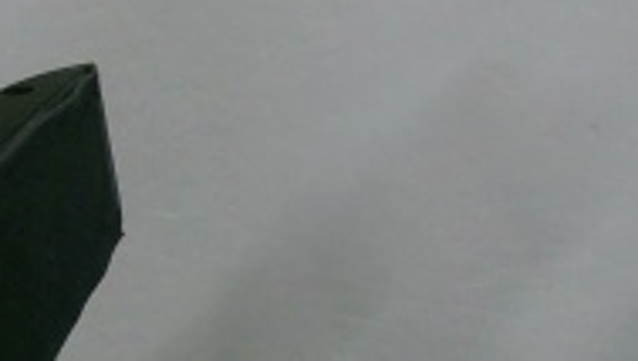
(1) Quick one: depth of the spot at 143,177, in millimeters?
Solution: About 156 mm
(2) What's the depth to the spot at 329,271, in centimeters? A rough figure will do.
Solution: About 15 cm
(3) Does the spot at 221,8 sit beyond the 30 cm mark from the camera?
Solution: Nope
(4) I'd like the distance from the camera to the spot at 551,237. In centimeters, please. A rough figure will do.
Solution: About 15 cm
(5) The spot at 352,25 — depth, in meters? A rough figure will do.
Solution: About 0.17 m
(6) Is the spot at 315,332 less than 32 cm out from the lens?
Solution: Yep
